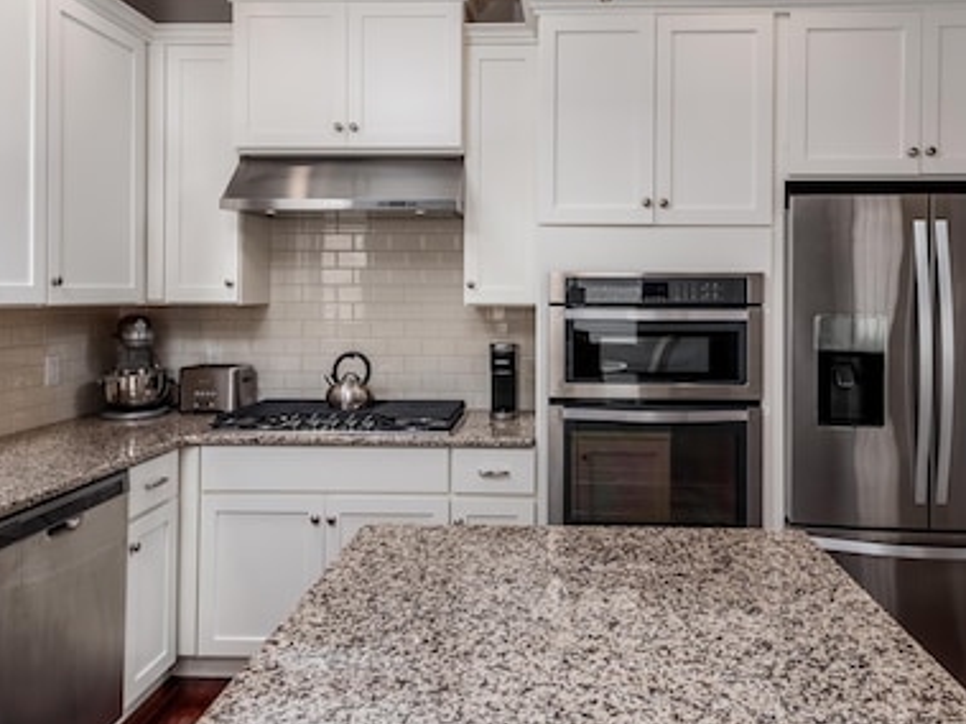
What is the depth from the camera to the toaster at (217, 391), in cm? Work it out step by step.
Edge pixels: (177, 389), (258, 389)
Actual size across the view ≈ 33.5 cm
Size in pixels = 258 - 177 = 81 px
Focal length ≈ 750 px
Depth = focal length * actual size / size in pixels = 750 * 33.5 / 81 = 310.2 cm
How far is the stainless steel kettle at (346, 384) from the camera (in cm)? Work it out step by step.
Edge pixels: (348, 350), (348, 411)
Actual size across the view ≈ 25.7 cm
Size in pixels = 411 - 350 = 61 px
Depth = focal length * actual size / size in pixels = 750 * 25.7 / 61 = 316.0 cm
